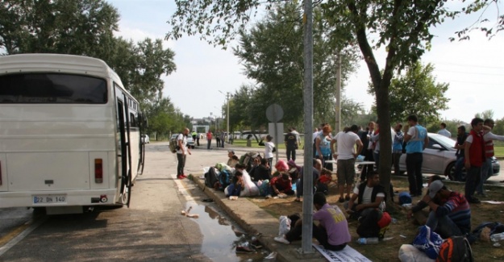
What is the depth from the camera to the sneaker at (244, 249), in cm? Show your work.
Opposite edges: (235, 249), (253, 251)
Physical size across the line of sight ≈ 27.8 cm
Size in the image = √((253 - 235)² + (251 - 249)²) = 18 px
Focal length ≈ 400 px
Depth = focal length × physical size / size in the image = 400 × 27.8 / 18 = 617.8 cm
